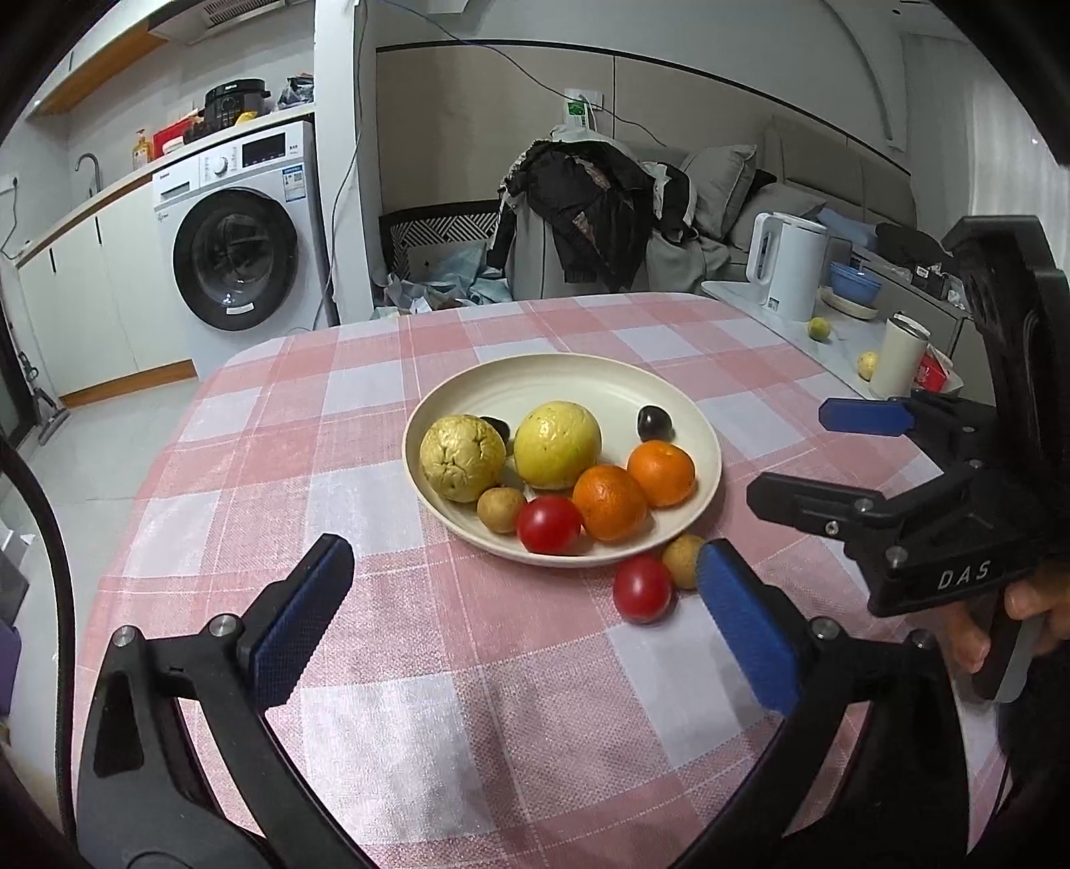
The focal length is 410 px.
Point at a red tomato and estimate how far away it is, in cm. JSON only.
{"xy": [549, 525], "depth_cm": 18.7}
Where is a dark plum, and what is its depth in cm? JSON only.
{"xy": [654, 423], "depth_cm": 26.6}
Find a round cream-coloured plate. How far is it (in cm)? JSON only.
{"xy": [696, 415], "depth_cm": 26.8}
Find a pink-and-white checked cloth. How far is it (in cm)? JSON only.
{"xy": [268, 468], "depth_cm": 25.6}
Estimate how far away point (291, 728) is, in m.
0.119
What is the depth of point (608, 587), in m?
0.190
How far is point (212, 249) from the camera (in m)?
1.014
